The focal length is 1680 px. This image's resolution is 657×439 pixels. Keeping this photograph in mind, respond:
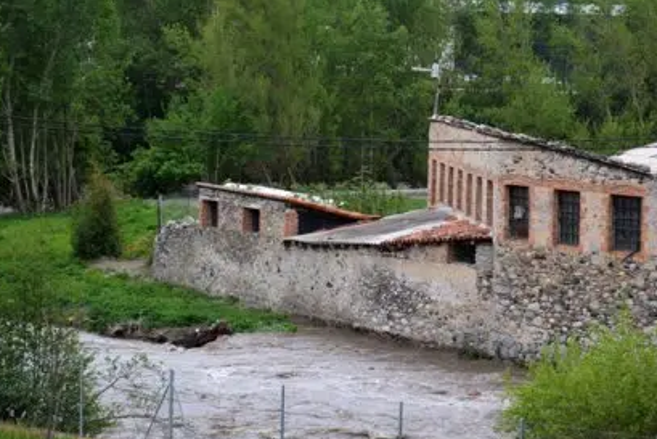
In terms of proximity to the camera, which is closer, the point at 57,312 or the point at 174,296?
the point at 57,312

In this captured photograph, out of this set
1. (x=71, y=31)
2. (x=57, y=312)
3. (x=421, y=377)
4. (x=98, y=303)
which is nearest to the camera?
(x=57, y=312)

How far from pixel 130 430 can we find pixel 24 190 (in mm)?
37722

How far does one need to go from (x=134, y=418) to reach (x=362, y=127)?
4249 cm

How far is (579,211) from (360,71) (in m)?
36.8

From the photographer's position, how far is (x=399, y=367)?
127ft

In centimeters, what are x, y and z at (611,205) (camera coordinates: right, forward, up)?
(615, 3635, 31)

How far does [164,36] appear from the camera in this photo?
7831 centimetres

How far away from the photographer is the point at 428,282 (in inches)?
1608

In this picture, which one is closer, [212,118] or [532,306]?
[532,306]

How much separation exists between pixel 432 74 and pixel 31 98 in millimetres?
20846

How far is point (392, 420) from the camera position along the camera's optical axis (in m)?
32.1

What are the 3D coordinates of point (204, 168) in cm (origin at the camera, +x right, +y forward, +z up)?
(-488, 6654, 203)

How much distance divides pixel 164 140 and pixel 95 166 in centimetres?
523

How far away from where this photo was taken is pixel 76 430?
3055 centimetres

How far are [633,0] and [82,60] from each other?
25608 mm

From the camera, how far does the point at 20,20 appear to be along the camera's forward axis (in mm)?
63570

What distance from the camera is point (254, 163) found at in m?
68.6

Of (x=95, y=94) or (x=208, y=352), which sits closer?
(x=208, y=352)

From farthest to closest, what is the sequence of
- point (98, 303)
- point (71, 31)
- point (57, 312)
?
point (71, 31) → point (98, 303) → point (57, 312)

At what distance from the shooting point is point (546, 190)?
123 ft

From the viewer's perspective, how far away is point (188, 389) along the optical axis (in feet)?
116

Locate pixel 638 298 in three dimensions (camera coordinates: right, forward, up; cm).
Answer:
(670, 3609, -170)
